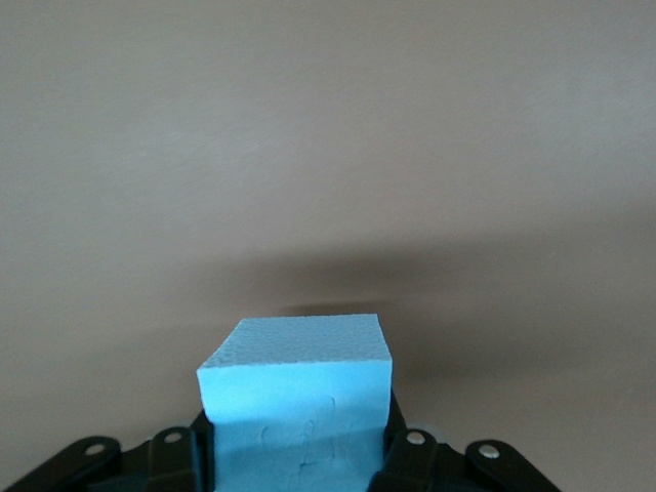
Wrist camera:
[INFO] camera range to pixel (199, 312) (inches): 9.2
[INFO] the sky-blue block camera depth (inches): 4.7
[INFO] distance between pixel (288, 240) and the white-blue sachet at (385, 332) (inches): No white-blue sachet visible.
